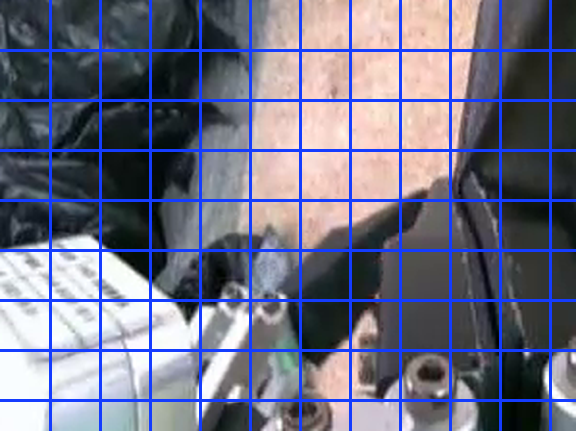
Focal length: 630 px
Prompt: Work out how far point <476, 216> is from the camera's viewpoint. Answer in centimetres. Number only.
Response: 12.0

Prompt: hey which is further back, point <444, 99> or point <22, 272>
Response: point <444, 99>

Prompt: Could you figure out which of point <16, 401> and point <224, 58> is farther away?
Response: point <224, 58>

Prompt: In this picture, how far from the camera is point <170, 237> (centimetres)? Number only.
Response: 82.6

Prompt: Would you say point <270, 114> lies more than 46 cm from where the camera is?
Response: yep

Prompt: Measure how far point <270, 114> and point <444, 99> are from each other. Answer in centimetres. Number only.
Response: 24.1

